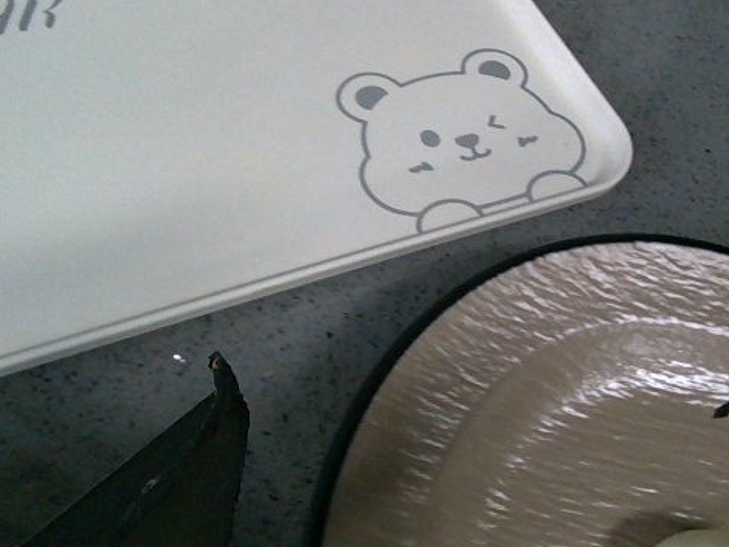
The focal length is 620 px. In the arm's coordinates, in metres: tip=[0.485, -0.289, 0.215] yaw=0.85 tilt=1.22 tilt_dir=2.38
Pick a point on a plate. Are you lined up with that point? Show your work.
Plate: at (537, 437)
Where the gripper would land if lowered straight down: (435, 542)
Gap right in the picture ≈ 0.033 m
Gap up in the picture ≈ 0.034 m
Picture right, in the arm's axes = (cos(yaw), sin(yaw)) = (cos(0.85), sin(0.85)) = (0.660, 0.751)
Picture up, in the arm's axes = (-sin(yaw), cos(yaw)) = (-0.751, 0.660)
Move = gap right × picture right + gap up × picture up = 0.033 × (0.660, 0.751) + 0.034 × (-0.751, 0.660) = (-0.004, 0.047) m
Goal = tip + move = (0.485, -0.289) + (-0.004, 0.047) = (0.481, -0.242) m
Length of the move = √((-0.004)² + 0.047²) = 0.047 m
Lined up (within 0.02 m)? 0.047 ≥ 0.02, so no
